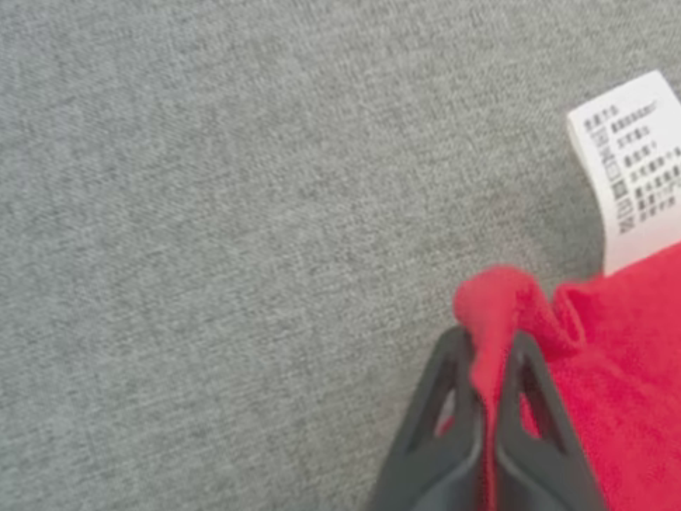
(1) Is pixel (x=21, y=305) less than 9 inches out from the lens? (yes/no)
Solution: yes
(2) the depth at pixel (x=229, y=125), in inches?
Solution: 5.9
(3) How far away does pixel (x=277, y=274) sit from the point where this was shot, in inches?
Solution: 5.5
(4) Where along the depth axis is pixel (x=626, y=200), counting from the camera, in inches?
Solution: 4.4
